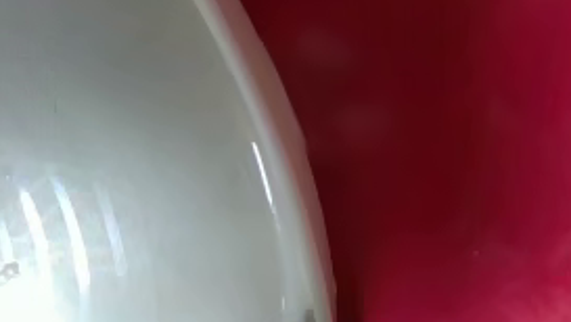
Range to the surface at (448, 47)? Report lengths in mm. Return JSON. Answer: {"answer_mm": 78}
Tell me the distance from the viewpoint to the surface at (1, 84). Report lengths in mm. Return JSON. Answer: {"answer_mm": 101}
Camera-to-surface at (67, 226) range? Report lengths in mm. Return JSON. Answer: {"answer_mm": 108}
